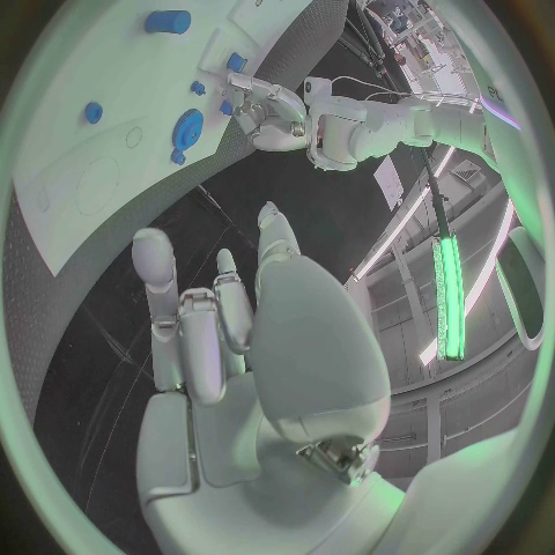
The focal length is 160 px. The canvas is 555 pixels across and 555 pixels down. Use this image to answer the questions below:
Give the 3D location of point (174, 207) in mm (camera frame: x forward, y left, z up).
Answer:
(692, 517, 292)

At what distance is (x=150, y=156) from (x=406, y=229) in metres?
3.741

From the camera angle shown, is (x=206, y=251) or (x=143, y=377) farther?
(x=206, y=251)

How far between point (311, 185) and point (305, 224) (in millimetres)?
223

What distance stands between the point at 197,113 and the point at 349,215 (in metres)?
1.127

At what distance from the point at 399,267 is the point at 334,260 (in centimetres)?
201.7

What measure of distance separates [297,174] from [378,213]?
2.311 ft

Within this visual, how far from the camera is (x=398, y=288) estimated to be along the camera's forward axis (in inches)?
95.31

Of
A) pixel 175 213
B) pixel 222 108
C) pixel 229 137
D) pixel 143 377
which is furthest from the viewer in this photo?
pixel 175 213

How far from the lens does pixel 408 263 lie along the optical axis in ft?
7.961

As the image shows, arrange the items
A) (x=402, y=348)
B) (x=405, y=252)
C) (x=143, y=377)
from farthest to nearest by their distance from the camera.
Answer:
(x=405, y=252)
(x=402, y=348)
(x=143, y=377)

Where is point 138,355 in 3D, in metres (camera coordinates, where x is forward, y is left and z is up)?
(0.506, 0.599, -0.281)

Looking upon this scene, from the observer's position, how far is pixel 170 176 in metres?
0.242

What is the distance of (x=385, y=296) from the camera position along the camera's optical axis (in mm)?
2598

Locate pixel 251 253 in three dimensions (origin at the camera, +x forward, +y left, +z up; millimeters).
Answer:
(1010, 138, 121)

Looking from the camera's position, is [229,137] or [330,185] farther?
[330,185]

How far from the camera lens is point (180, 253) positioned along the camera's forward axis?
2.349 feet

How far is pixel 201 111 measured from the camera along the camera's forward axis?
19.3 cm

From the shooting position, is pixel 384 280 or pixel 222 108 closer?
pixel 222 108

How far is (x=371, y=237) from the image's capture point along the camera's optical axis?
111.1 centimetres

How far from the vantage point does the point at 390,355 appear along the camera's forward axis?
2.245 meters

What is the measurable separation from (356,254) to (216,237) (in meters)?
1.053

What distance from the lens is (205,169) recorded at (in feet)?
1.208
